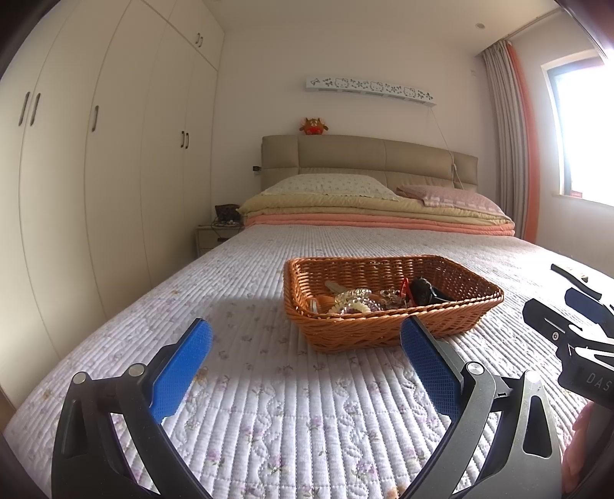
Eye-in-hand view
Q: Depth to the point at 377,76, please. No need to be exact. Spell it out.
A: one hundred fifty-nine centimetres
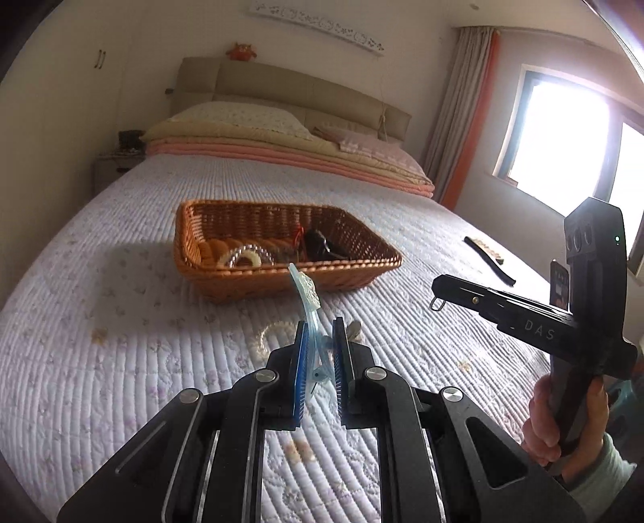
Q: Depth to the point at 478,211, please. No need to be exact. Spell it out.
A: one hundred seventy-nine centimetres
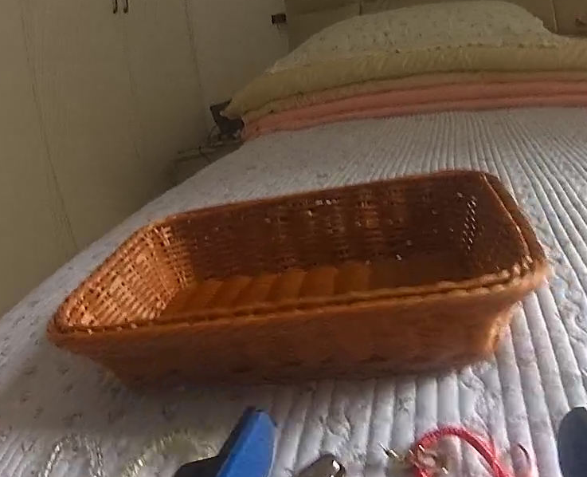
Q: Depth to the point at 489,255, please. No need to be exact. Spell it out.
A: twenty-eight centimetres
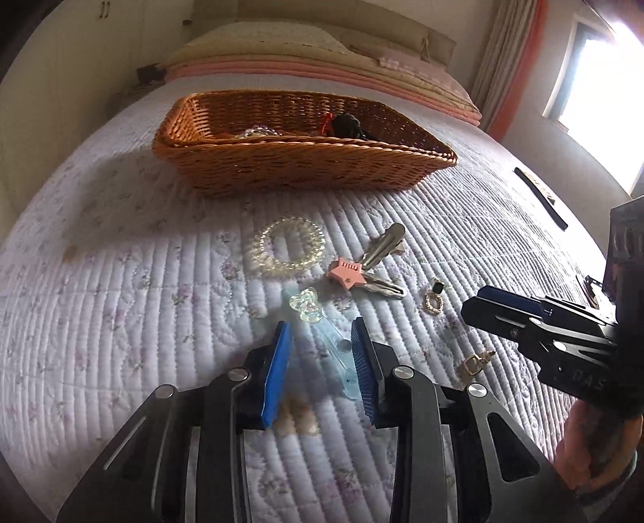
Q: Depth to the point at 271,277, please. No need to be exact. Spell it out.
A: fifteen centimetres
